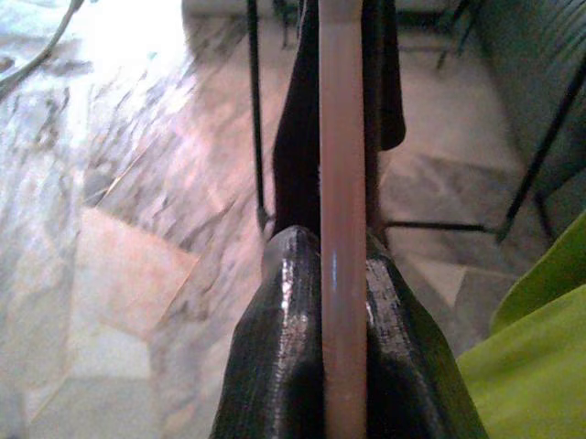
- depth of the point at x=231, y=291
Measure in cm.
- ~79.2 cm
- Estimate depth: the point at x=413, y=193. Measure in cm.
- ~90.1 cm
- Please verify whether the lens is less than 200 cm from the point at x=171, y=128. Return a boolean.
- true
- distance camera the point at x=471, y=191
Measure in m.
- ~0.902 m
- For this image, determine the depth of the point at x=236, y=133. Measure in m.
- ~1.006 m
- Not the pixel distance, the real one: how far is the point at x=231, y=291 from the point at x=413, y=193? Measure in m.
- ~0.487 m
